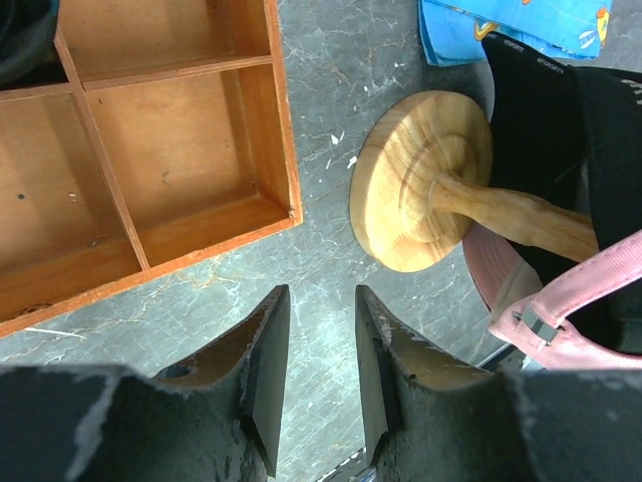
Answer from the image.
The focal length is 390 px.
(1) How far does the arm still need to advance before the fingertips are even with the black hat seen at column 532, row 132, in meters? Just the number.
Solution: 0.171
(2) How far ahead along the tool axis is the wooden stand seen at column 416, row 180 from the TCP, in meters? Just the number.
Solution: 0.147
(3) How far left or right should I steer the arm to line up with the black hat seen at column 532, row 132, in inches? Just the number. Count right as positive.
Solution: +6.3
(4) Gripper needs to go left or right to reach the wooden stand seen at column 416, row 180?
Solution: right
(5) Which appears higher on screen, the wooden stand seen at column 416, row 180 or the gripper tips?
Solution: the wooden stand seen at column 416, row 180
